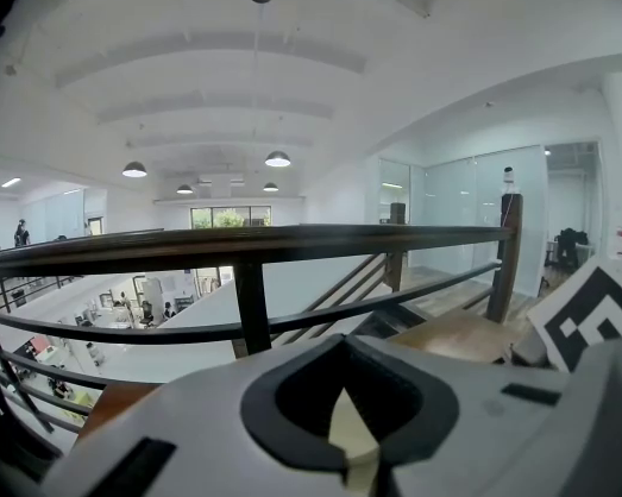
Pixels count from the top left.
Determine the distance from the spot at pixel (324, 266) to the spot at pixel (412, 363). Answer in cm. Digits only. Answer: 203.6
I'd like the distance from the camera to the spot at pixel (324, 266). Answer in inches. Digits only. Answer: 82.2
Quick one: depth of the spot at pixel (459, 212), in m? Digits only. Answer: 2.725
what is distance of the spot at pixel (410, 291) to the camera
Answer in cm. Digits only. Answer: 53.4
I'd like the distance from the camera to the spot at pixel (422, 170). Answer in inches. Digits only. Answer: 133.6
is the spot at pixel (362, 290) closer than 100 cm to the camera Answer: no
